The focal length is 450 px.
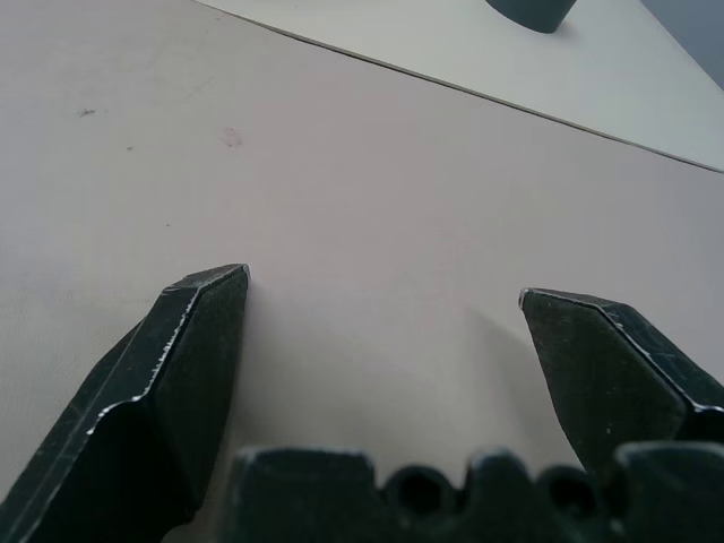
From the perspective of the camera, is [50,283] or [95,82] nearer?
[50,283]

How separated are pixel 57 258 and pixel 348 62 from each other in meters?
0.126

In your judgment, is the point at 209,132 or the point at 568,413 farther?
the point at 209,132

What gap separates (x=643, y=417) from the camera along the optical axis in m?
0.064

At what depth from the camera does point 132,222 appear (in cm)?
10.7

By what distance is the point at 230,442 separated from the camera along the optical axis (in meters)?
0.081

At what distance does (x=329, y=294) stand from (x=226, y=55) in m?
0.096

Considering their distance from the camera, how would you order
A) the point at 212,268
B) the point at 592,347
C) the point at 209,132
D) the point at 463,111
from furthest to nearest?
the point at 463,111
the point at 209,132
the point at 212,268
the point at 592,347

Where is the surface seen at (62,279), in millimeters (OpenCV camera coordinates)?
(-60, 2, 91)

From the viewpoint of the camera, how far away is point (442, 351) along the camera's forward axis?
111 millimetres

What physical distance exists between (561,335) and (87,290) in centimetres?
9.4

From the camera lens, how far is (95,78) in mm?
128

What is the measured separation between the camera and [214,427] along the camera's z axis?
0.242 ft

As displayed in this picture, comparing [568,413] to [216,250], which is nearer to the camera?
[568,413]

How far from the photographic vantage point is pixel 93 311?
8.7 centimetres

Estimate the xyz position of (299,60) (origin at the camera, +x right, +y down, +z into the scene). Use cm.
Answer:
(-2.1, -7.6, 16.2)

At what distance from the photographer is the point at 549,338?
0.089 metres

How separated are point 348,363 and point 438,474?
43mm

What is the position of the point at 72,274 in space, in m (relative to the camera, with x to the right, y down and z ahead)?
(-0.058, 0.001, 0.091)

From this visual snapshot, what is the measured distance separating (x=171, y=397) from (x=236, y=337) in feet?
0.094

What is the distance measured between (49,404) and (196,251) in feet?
0.136

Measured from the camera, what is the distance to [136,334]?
0.064 metres

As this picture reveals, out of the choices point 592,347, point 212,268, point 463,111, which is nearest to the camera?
point 592,347
